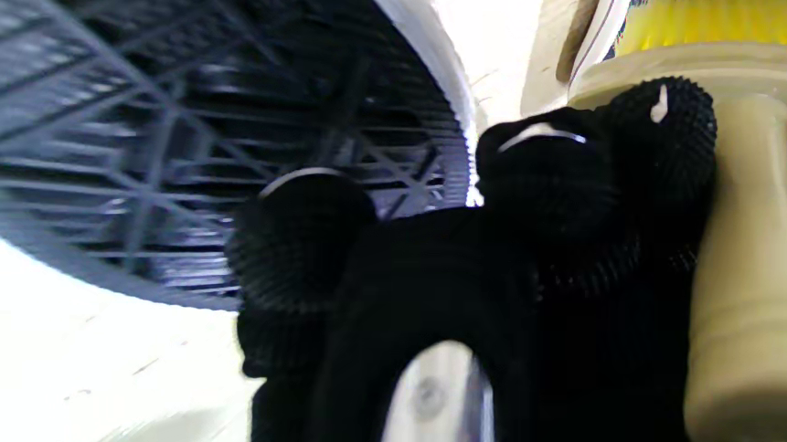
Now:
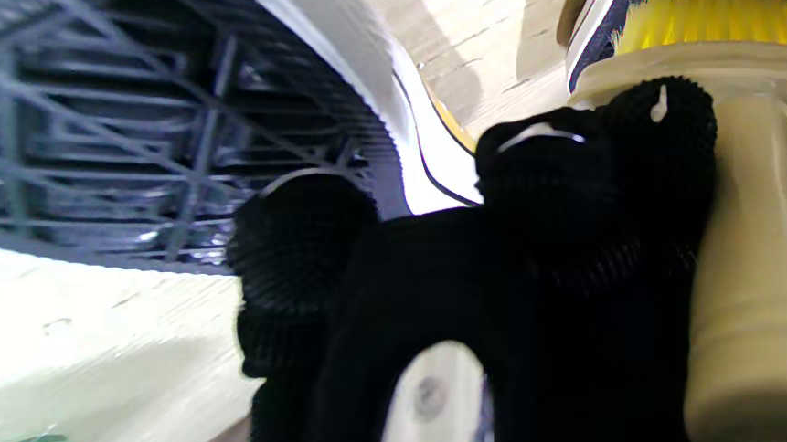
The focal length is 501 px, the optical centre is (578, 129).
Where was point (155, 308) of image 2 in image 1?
[174, 373]
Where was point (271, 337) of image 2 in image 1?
on the gripper
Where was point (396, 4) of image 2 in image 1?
hidden
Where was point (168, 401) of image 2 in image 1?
out of view
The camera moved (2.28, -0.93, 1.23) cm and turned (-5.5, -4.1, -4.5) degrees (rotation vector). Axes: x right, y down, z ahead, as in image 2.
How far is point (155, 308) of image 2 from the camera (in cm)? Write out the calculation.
In image 1: (174, 373)
Lens distortion: small
Corrected for the turn = (174, 373) rotated by (5.5, 4.1, 4.5) degrees = (229, 277)
Parallax in x = 229 − 155 = 74 px
Pixels from centre = 229 − 578 = -349 px
Depth = (focal length × move right − pixels from centre × move ahead) ÷ parallax = (501 × 2.28 − (-349) × 1.23) ÷ 74 = (1142.28 − (-429.27)) ÷ 74 = 1571.55 ÷ 74 = 21.2 cm
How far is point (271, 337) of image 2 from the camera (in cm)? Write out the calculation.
In image 1: it moves with the camera, so can't triangulate
Depth ≈ 7.2 cm
